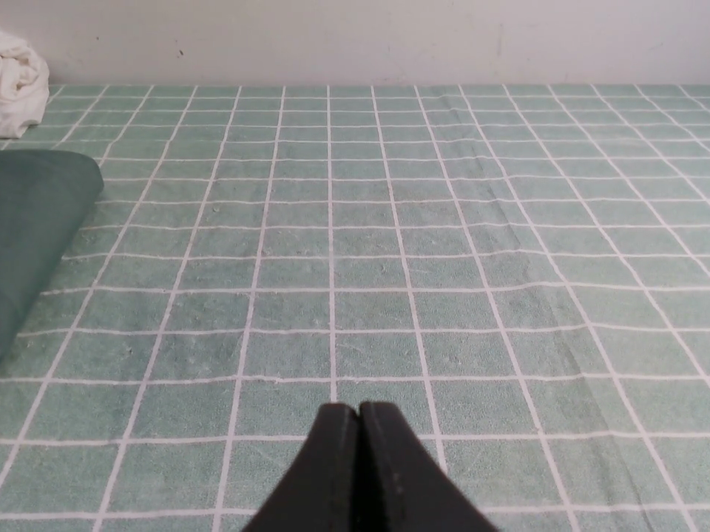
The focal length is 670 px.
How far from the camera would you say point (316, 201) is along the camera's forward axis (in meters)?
0.522

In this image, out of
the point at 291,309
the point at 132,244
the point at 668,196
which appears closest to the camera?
the point at 291,309

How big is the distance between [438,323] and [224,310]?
0.126 meters

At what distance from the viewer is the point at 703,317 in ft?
1.329

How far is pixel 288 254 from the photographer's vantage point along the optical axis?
0.453 metres

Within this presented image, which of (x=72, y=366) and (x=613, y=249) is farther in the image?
(x=613, y=249)

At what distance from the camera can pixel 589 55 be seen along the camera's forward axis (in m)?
0.766

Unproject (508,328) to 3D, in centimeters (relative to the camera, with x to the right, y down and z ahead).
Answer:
(8.8, 3.6, 38.8)

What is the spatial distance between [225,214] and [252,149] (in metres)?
0.128

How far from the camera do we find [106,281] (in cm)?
41.9

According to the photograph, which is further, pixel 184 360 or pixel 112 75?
pixel 112 75

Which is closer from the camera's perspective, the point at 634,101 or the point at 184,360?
the point at 184,360

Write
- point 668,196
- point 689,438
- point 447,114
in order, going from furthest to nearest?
1. point 447,114
2. point 668,196
3. point 689,438

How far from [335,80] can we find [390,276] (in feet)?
1.331

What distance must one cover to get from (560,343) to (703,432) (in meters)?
0.082

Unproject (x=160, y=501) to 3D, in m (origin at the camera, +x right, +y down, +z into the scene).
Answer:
(-0.082, 0.099, 0.280)

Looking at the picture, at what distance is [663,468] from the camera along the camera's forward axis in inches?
11.82

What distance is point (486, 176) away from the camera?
22.37 inches

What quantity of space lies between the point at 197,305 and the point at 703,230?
1.194ft

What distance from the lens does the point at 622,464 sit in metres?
0.302

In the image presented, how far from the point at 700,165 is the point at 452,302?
32.3cm

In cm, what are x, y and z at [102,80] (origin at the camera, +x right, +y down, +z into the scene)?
(-28.6, -21.0, 76.0)

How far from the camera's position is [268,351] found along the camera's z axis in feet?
1.197
